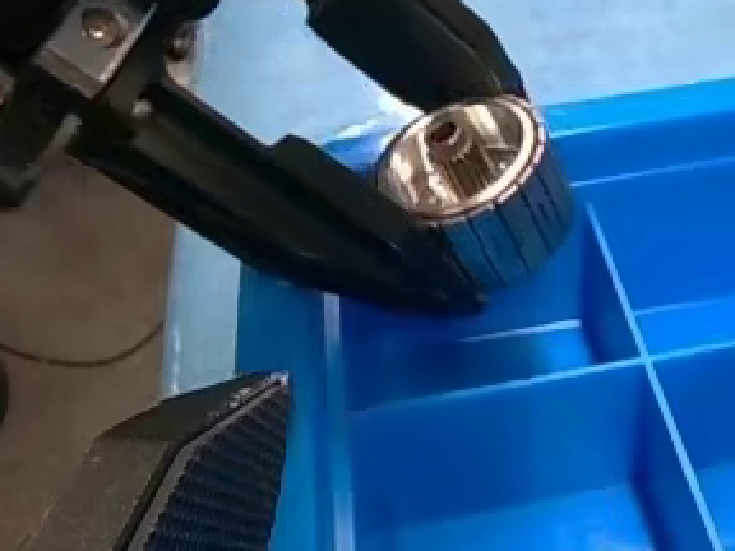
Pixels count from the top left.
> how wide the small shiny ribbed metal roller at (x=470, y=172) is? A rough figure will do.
About 4 centimeters.
